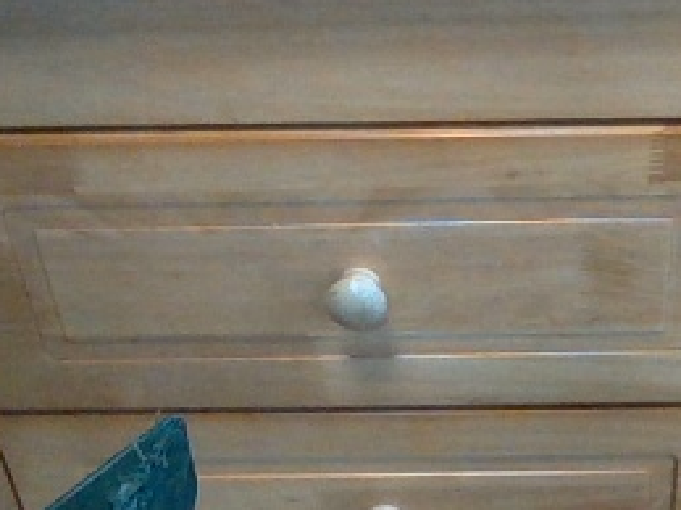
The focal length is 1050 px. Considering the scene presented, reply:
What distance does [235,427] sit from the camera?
1.713 ft

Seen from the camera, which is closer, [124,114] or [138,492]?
[138,492]

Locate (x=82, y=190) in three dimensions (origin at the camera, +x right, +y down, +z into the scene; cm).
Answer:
(-10.5, -2.7, 45.6)

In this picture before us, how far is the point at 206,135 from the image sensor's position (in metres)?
0.434

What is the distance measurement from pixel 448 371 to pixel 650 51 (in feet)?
0.587

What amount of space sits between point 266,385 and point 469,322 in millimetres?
102

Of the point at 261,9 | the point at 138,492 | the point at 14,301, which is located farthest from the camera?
the point at 14,301

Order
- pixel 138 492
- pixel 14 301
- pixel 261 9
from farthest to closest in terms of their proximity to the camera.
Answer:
pixel 14 301 > pixel 261 9 > pixel 138 492

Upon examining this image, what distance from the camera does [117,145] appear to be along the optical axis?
17.37 inches

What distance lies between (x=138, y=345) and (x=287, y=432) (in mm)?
82

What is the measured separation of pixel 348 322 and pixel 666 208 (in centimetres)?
14.3

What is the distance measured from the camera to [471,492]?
0.530m

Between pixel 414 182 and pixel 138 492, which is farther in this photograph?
pixel 414 182

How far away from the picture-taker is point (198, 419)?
523 millimetres

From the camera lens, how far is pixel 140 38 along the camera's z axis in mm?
415

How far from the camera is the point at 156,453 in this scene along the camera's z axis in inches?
3.79

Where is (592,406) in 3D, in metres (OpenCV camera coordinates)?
(0.120, 0.072, 0.490)

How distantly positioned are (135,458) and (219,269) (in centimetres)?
37.5

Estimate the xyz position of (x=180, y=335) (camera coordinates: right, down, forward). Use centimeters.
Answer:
(-7.0, 3.6, 49.3)

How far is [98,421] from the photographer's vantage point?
0.532 meters

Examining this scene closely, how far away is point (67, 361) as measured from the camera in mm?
511

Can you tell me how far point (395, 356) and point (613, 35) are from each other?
0.181 meters
